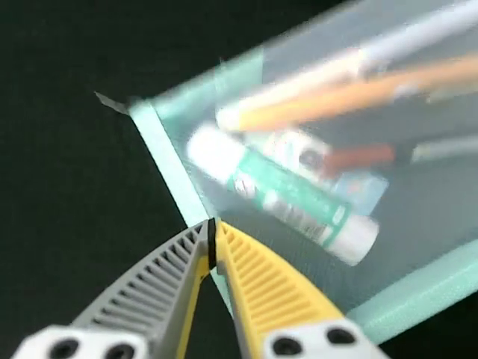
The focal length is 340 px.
the teal label near (x=289, y=192) depth value (m) ... 0.148
the teal label near (x=289, y=192) max extent (m) ... 0.052
width of the teal label near (x=289, y=192) in scene (m) ... 0.020
